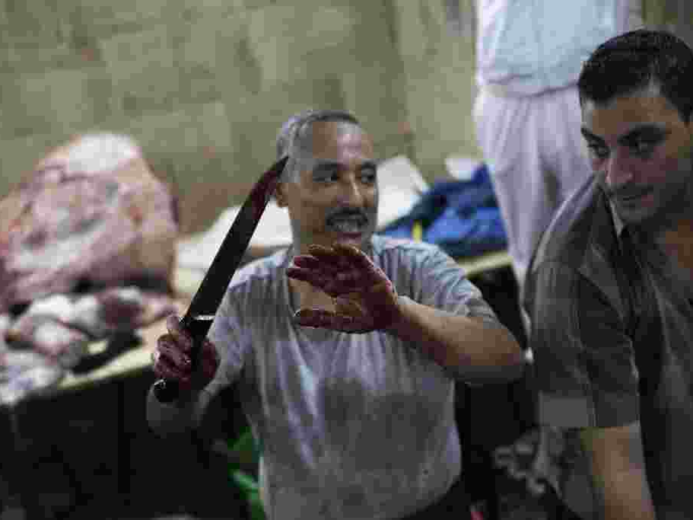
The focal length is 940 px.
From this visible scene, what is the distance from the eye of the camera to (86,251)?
287cm

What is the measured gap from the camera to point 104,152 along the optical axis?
3.04 meters

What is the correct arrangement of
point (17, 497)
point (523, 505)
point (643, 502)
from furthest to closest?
point (17, 497)
point (523, 505)
point (643, 502)

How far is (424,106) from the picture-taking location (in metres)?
2.09

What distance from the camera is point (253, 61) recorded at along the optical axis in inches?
125

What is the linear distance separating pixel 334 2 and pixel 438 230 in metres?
0.76

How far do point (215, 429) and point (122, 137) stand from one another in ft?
3.32

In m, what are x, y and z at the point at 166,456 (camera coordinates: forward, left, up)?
(3.31, 0.63, -0.69)

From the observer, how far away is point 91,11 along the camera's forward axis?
311cm

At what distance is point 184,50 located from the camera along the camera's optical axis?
10.7ft

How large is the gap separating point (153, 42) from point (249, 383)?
81.1 inches

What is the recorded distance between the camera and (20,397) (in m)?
2.57

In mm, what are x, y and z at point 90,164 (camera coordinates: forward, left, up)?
(3006, 813, 305)

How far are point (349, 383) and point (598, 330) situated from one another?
0.36 m

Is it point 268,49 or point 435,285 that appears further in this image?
point 268,49

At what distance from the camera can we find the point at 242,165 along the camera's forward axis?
125 inches

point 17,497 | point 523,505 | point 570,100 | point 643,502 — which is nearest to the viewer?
point 643,502

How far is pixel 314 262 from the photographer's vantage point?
1.09 metres

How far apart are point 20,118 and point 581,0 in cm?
208

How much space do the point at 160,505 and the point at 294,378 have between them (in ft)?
6.31

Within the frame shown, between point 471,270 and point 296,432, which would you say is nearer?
point 296,432

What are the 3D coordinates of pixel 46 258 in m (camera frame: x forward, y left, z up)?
(2.86, 0.91, 0.00)
